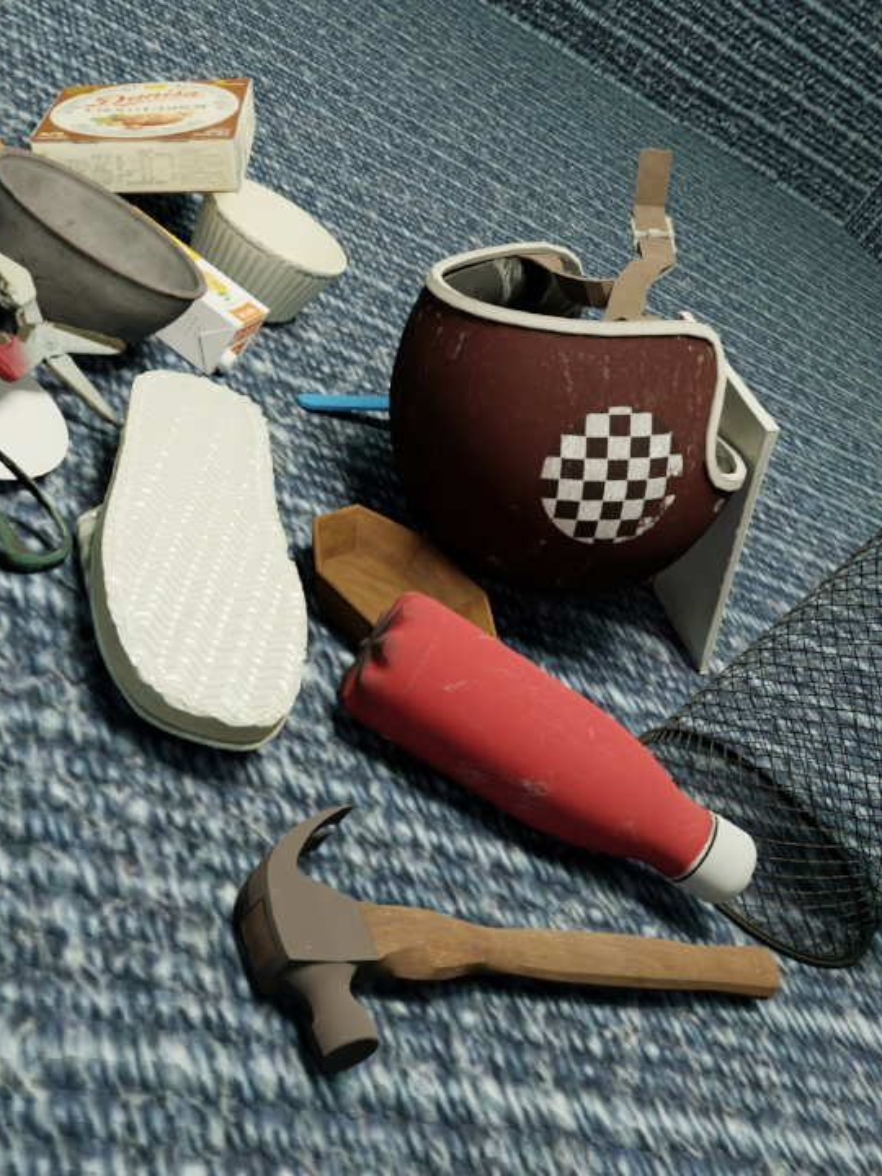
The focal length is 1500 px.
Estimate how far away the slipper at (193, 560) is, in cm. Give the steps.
Opposite edges: (154, 371), (231, 751)
Real size across the view ~ 19.6 cm
Apparent size = sqrt((231 - 154)**2 + (751 - 371)**2) = 388 px
Depth = focal length * real size / apparent size = 1500 * 19.6 / 388 = 75.8 cm
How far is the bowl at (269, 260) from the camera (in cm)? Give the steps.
Opposite edges: (206, 195), (311, 301)
Real size across the view ~ 10.9 cm
Apparent size = sqrt((311 - 206)**2 + (301 - 195)**2) = 149 px
Depth = focal length * real size / apparent size = 1500 * 10.9 / 149 = 109.7 cm
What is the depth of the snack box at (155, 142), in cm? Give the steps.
Opposite edges: (28, 144), (253, 132)
Real size across the view ~ 16.2 cm
Apparent size = sqrt((253 - 28)**2 + (144 - 132)**2) = 225 px
Depth = focal length * real size / apparent size = 1500 * 16.2 / 225 = 108.0 cm
